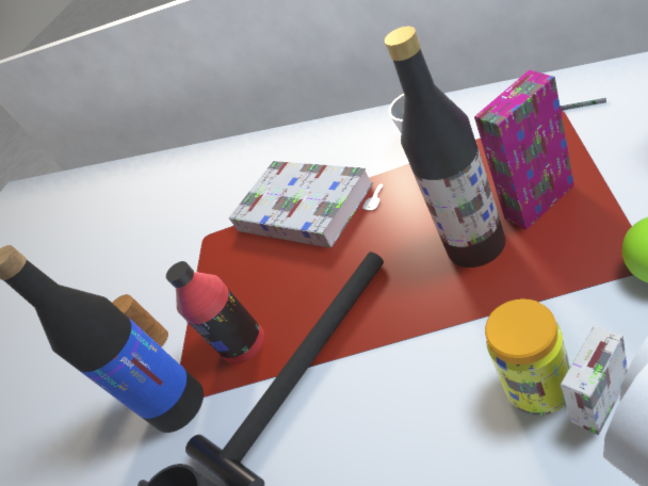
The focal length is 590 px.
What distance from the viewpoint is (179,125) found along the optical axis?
4.705 ft

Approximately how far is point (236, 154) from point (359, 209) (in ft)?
1.207

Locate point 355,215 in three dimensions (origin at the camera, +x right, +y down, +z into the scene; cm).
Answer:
(4.7, -4.1, 88.0)

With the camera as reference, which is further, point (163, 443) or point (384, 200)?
point (384, 200)

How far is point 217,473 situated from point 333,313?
0.223 metres

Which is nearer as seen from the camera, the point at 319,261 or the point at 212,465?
the point at 212,465

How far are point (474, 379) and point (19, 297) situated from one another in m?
0.879

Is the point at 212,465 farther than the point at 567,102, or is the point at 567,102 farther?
the point at 567,102

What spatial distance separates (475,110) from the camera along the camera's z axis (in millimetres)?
932

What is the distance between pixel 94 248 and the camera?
113.1 cm

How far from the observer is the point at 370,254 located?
0.775 meters

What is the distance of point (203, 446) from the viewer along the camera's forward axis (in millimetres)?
680

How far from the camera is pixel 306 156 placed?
1045 millimetres

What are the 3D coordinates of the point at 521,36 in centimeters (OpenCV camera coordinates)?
(35.5, -37.0, 104.6)

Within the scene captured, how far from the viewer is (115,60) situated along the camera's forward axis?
1.330 meters

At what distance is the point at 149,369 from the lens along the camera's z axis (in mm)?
687

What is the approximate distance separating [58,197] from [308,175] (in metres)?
0.694
